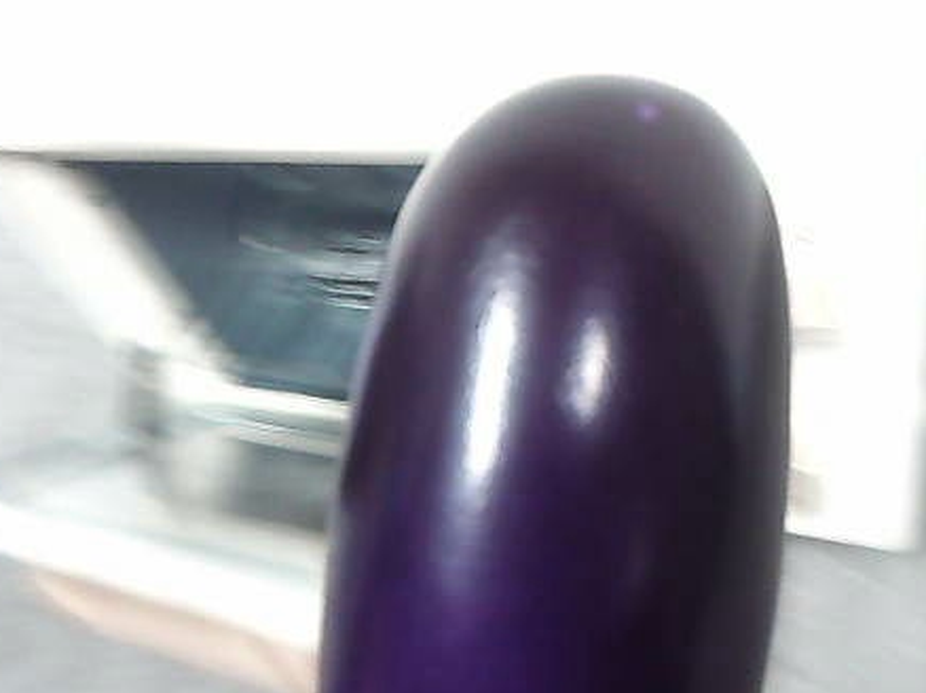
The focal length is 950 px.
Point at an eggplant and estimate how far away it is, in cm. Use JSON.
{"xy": [563, 497], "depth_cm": 7.3}
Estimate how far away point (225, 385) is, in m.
0.470
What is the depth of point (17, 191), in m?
0.379
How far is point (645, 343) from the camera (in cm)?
7.4
